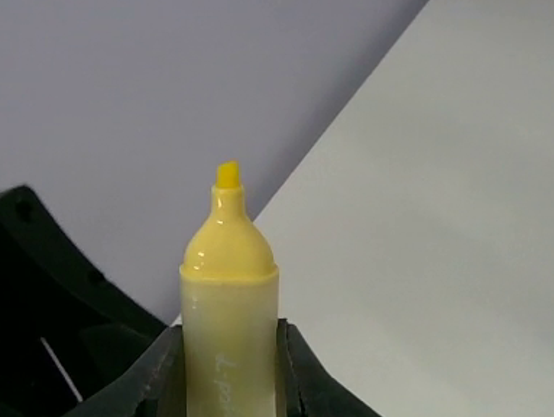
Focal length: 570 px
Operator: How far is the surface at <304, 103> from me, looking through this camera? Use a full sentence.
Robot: The image puts the surface at <304, 103> at a depth of 61.9 centimeters.
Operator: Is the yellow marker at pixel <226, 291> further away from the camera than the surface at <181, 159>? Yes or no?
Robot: No
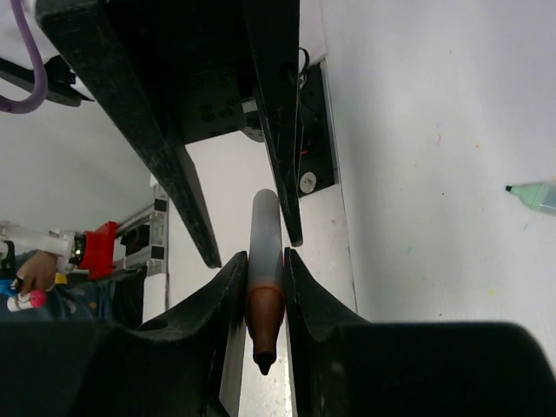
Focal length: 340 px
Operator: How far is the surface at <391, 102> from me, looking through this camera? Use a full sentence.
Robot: The image puts the surface at <391, 102> at a depth of 40.8 centimeters.
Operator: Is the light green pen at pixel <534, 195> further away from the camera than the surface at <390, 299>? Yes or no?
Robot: No
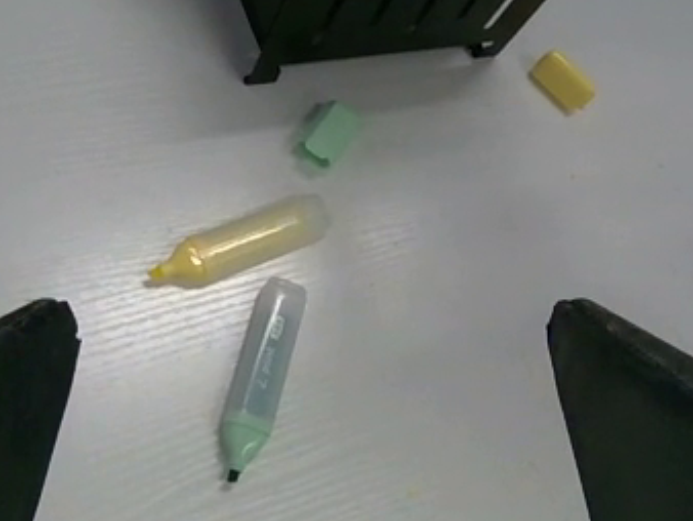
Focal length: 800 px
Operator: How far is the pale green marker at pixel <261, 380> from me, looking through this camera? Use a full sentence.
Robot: The image puts the pale green marker at pixel <261, 380> at a depth of 38.6 centimeters.
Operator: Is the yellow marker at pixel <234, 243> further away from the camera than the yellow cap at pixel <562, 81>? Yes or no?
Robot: No
